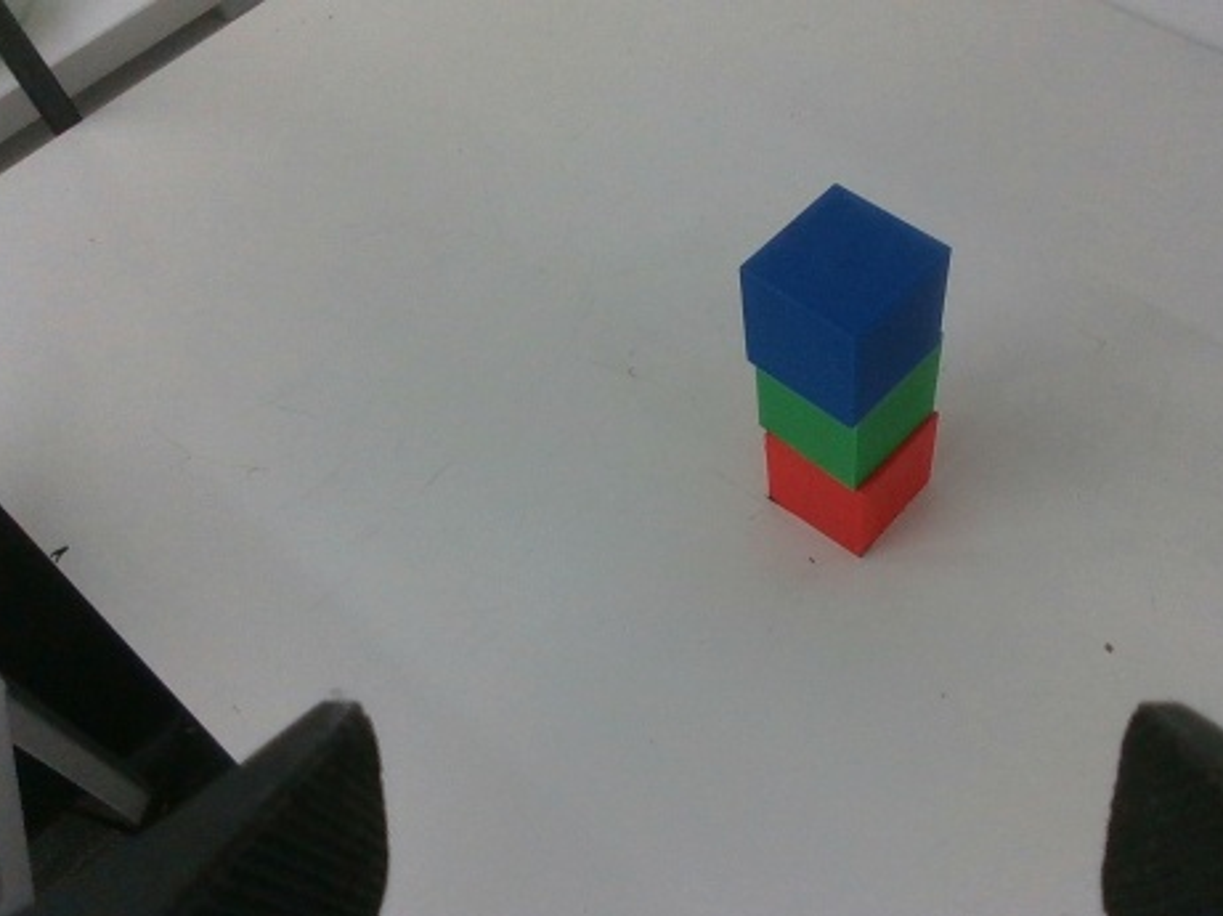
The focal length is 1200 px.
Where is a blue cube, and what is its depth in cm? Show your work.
Location: (842, 282)
Edge pixels: (786, 386), (895, 219)
Span in pixels = sqrt((895 - 786)**2 + (386 - 219)**2) = 199 px
Real span ~ 6.9 cm
Depth = focal length * real span / span in pixels = 1200 * 6.9 / 199 = 41.6 cm
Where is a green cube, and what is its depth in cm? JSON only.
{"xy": [847, 450], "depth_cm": 43.9}
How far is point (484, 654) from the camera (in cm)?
48.9
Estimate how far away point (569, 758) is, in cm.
46.1
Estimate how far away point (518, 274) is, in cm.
60.3
